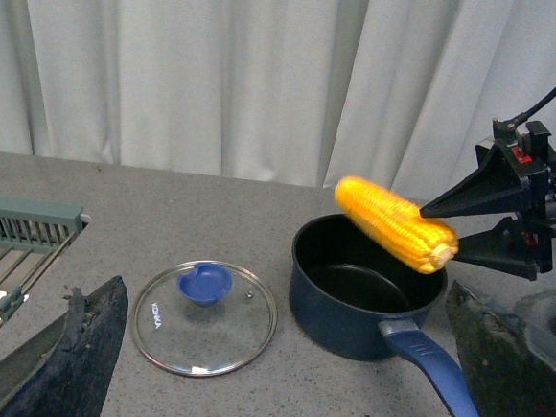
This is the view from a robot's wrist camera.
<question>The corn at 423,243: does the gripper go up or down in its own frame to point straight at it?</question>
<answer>down</answer>
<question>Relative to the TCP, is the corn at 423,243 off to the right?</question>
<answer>yes</answer>
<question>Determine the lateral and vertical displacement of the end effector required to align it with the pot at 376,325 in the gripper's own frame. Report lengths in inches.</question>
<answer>right 4.4 in, then down 8.0 in</answer>
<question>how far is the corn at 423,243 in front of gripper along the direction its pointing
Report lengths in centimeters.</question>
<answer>approx. 18.6 cm</answer>
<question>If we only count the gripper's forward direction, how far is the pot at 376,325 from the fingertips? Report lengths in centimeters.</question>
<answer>approx. 18.7 cm</answer>
